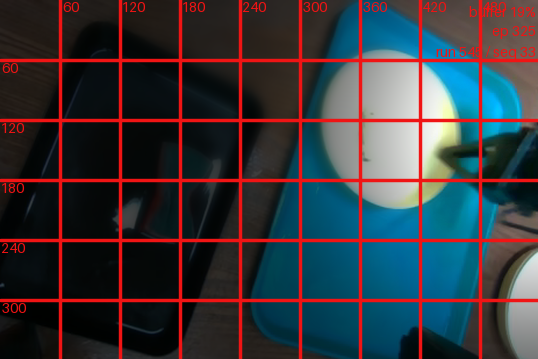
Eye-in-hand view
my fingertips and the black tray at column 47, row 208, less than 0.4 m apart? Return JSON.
{"result": true}
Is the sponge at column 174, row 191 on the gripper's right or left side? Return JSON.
{"result": "left"}
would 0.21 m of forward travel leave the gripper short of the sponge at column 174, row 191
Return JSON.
{"result": true}
